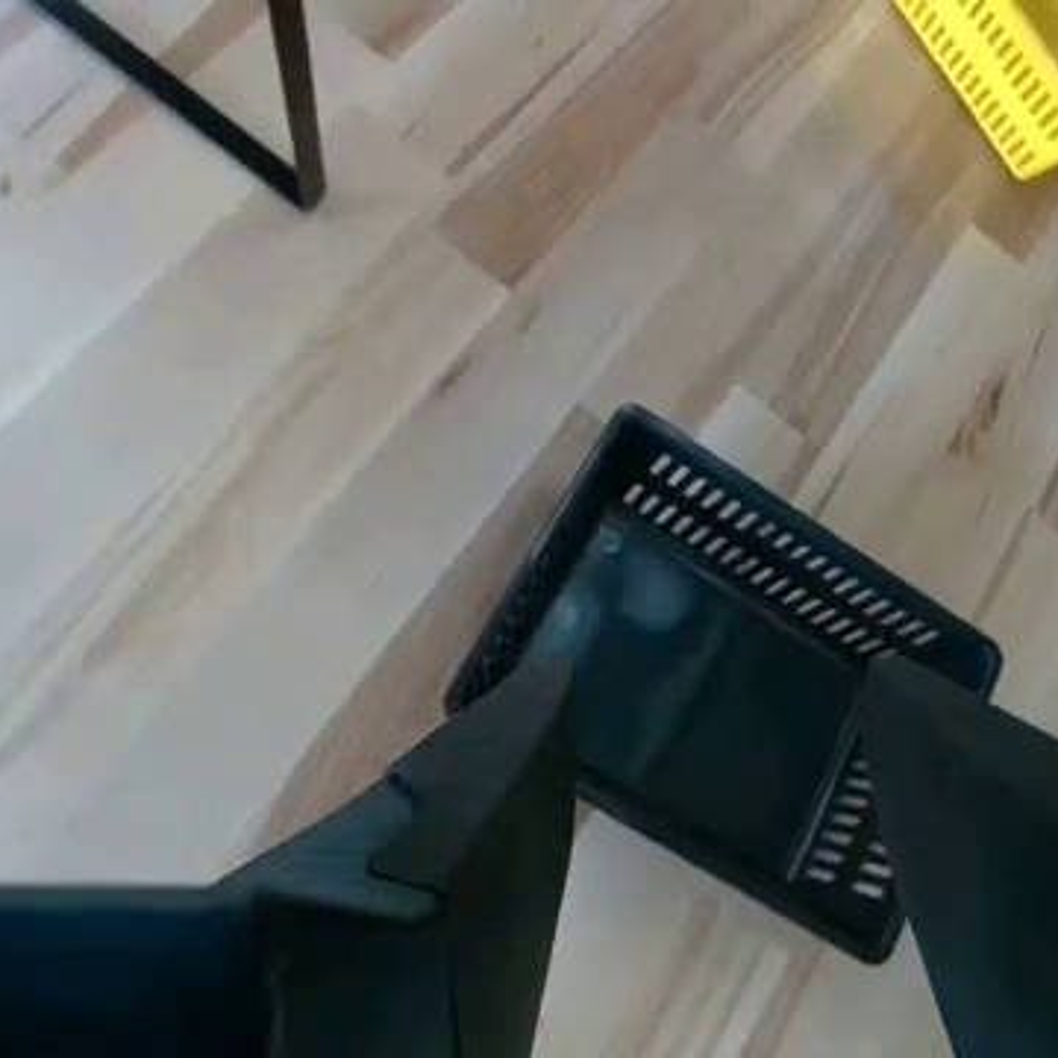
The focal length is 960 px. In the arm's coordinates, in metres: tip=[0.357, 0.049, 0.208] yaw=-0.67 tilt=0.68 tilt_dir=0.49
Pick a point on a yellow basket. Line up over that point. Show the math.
Yellow basket: at (1047, 69)
Spot straight below the gripper: (477, 766)
Error right in the image: about 0.219 m
Error up in the image: about 0.289 m
Image right, in the arm's axes = (cos(yaw), sin(yaw)) = (cos(-0.67), sin(-0.67)) = (0.784, -0.621)
Image up, in the arm's axes = (-sin(yaw), cos(yaw)) = (0.621, 0.784)
Move = error right * image right + error up * image up = 0.219 * (0.784, -0.621) + 0.289 * (0.621, 0.784) = (0.351, 0.091) m
Goal = tip + move = (0.357, 0.049) + (0.351, 0.091) = (0.708, 0.140) m
Length of the move = sqrt(0.351^2 + 0.091^2) = 0.363 m
Already lined up (within 0.02 m)? 0.363 >= 0.02, so no
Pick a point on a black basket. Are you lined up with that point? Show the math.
Black basket: at (721, 615)
Spot straight below the gripper: (477, 766)
Error right in the image: about 0.087 m
Error up in the image: about 0.055 m
Image right, in the arm's axes = (cos(yaw), sin(yaw)) = (cos(-0.67), sin(-0.67)) = (0.784, -0.621)
Image up, in the arm's axes = (-sin(yaw), cos(yaw)) = (0.621, 0.784)
Move = error right * image right + error up * image up = 0.087 * (0.784, -0.621) + 0.055 * (0.621, 0.784) = (0.102, -0.011) m
Goal = tip + move = (0.357, 0.049) + (0.102, -0.011) = (0.459, 0.038) m
Length of the move = sqrt(0.102^2 + (-0.011)^2) = 0.103 m
Lined up (within 0.02 m)? 0.103 >= 0.02, so no
